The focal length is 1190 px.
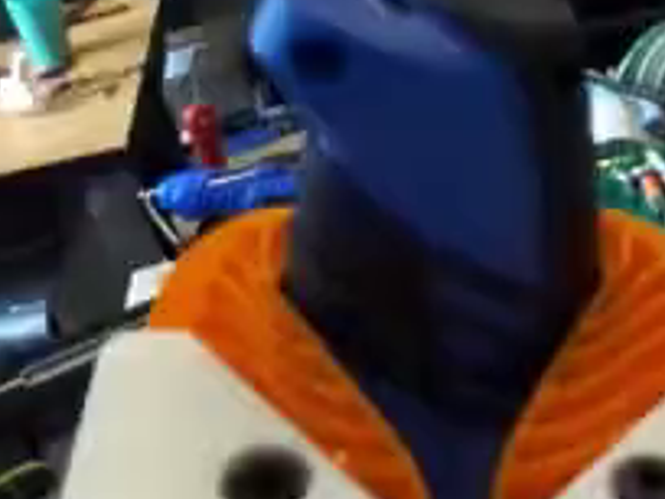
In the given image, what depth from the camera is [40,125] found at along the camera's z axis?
5.147 ft

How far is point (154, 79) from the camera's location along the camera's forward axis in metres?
1.727

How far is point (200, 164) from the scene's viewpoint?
1211 mm

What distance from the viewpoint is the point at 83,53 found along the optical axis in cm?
176.7

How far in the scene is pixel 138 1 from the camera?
1.926m

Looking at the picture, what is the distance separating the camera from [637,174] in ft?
2.913

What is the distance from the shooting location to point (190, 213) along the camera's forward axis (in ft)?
3.662

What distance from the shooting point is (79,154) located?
1.464 m

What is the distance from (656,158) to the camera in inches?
35.32
